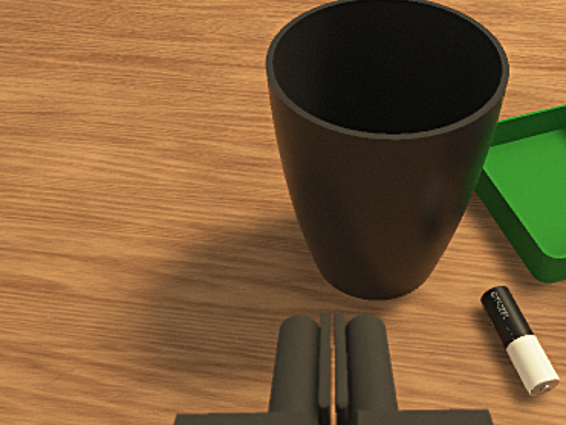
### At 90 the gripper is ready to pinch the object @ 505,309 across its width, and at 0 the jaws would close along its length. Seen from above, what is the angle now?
75°.

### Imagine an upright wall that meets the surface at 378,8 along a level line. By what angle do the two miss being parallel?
1°.

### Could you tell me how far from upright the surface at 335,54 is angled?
3°.

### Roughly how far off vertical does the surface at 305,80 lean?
3°.

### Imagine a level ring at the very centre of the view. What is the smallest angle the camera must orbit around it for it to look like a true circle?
42°.

